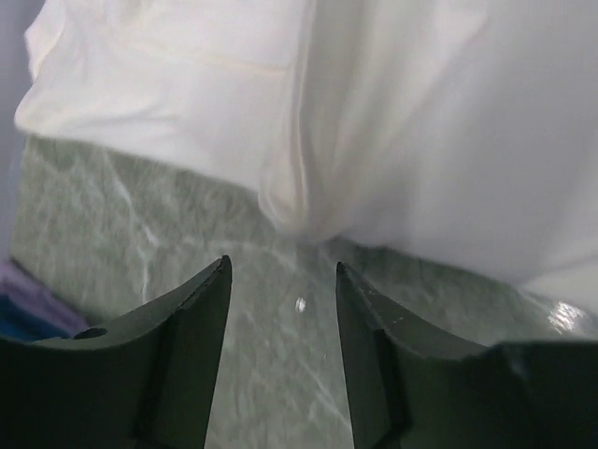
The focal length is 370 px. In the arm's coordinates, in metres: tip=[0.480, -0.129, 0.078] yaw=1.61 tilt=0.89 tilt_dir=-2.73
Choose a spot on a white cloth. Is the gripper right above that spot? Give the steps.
White cloth: pixel (422, 128)
Going straight down, the gripper lands at: (336, 250)
Gap right in the picture ≈ 0.046 m
Gap up in the picture ≈ 0.067 m
Picture right, in the arm's axes = (cos(yaw), sin(yaw)) = (cos(1.61), sin(1.61)) = (-0.039, 0.999)
Picture up, in the arm's axes = (-sin(yaw), cos(yaw)) = (-0.999, -0.039)
Move = gap right * picture right + gap up * picture up = 0.046 * (-0.039, 0.999) + 0.067 * (-0.999, -0.039) = (-0.069, 0.043) m
New position = tip + move = (0.480, -0.129) + (-0.069, 0.043) = (0.411, -0.086) m
Length of the move = sqrt((-0.069)^2 + 0.043^2) = 0.081 m
Lined up (within 0.02 m)? 0.081 >= 0.02, so no
